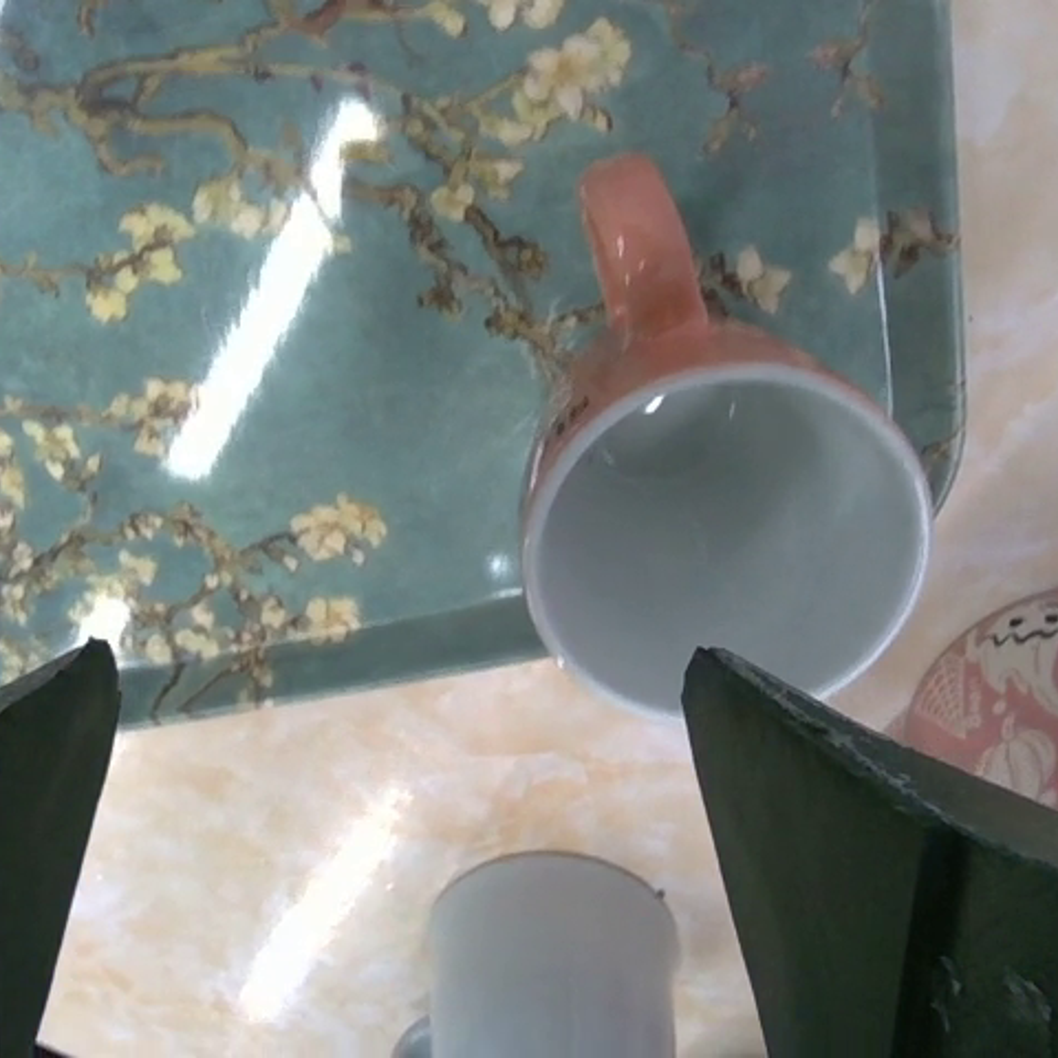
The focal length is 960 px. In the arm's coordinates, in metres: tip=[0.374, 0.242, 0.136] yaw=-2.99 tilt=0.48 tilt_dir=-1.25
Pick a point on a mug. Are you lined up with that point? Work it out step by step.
Mug: at (726, 497)
Going straight down, the gripper lands at: (444, 452)
Error right in the image ~ 0.072 m
Error up in the image ~ -0.007 m
Image right, in the arm's axes = (cos(yaw), sin(yaw)) = (cos(-2.99), sin(-2.99)) = (-0.989, -0.151)
Image up, in the arm's axes = (-sin(yaw), cos(yaw)) = (0.151, -0.989)
Move = error right * image right + error up * image up = 0.072 * (-0.989, -0.151) + (-0.007) * (0.151, -0.989) = (-0.072, -0.004) m
New position = tip + move = (0.374, 0.242) + (-0.072, -0.004) = (0.302, 0.238) m
Distance to move = sqrt((-0.072)**2 + (-0.004)**2) = 0.072 m
Lined up (within 0.02 m)? 0.072 >= 0.02, so no
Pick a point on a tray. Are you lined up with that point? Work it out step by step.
Tray: at (45, 309)
Going straight down, the gripper lands at: (444, 452)
Error right in the image ~ -0.103 m
Error up in the image ~ 0.035 m
Image right, in the arm's axes = (cos(yaw), sin(yaw)) = (cos(-2.99), sin(-2.99)) = (-0.989, -0.151)
Image up, in the arm's axes = (-sin(yaw), cos(yaw)) = (0.151, -0.989)
Move = error right * image right + error up * image up = -0.103 * (-0.989, -0.151) + 0.035 * (0.151, -0.989) = (0.107, -0.019) m
New position = tip + move = (0.374, 0.242) + (0.107, -0.019) = (0.481, 0.223) m
Distance to move = sqrt(0.107**2 + (-0.019)**2) = 0.109 m
Lined up (within 0.02 m)? 0.109 >= 0.02, so no
